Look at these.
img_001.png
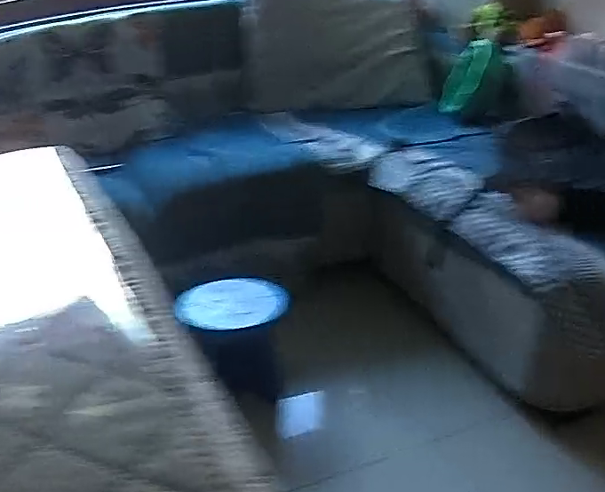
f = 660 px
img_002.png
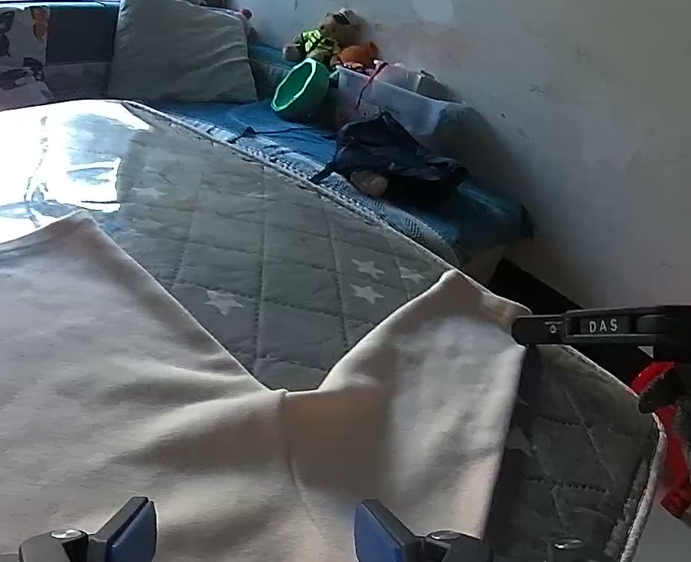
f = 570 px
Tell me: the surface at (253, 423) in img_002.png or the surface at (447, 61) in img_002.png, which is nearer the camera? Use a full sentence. Comparing how far the surface at (253, 423) in img_002.png and the surface at (447, 61) in img_002.png are from the camera, the nearer is the surface at (253, 423) in img_002.png.
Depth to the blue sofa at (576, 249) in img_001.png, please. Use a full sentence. In camera coordinates, the blue sofa at (576, 249) in img_001.png has a depth of 1.16 m.
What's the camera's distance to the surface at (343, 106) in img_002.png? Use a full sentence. The surface at (343, 106) in img_002.png appears at a camera distance of 1.99 m.
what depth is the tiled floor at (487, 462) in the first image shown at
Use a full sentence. Measured from the camera, the tiled floor at (487, 462) in the first image shown is 1.17 m away.
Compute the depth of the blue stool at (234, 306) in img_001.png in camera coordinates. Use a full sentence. Seen from the camera, the blue stool at (234, 306) in img_001.png lies at a depth of 1.26 m.
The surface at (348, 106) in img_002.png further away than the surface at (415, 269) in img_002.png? yes
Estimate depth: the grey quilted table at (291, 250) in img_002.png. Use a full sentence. The grey quilted table at (291, 250) in img_002.png appears at a camera distance of 0.40 m.
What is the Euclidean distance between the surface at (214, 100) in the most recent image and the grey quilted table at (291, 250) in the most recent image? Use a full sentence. From the surface at (214, 100) in the most recent image to the grey quilted table at (291, 250) in the most recent image it is 1.88 m.
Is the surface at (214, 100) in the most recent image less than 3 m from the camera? yes
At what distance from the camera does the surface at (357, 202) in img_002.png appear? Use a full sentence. Looking through the camera, the surface at (357, 202) in img_002.png is about 1.48 m away.
